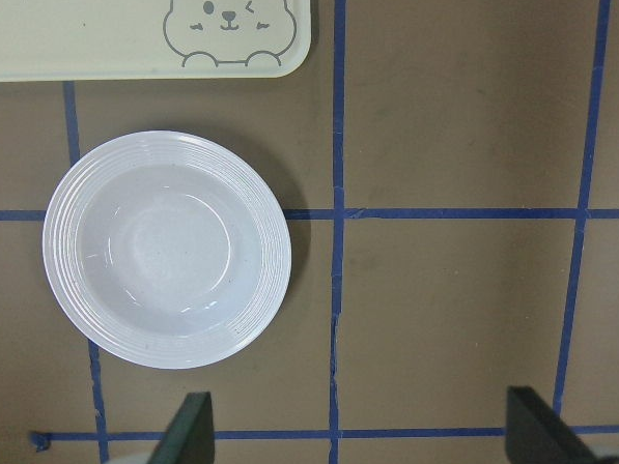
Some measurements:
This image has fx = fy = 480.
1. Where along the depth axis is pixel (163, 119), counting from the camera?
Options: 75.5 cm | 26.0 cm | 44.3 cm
44.3 cm
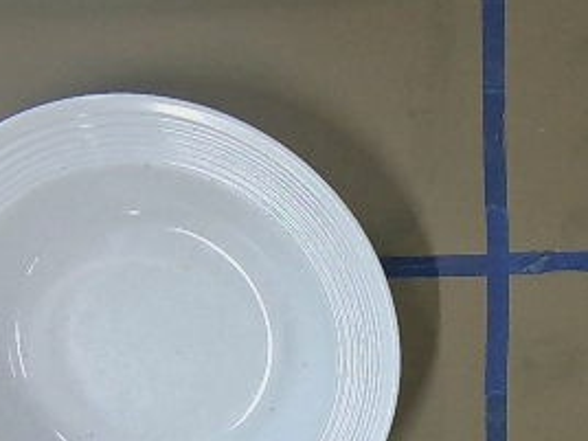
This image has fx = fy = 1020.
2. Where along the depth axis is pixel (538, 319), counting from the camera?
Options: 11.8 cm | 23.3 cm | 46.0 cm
46.0 cm
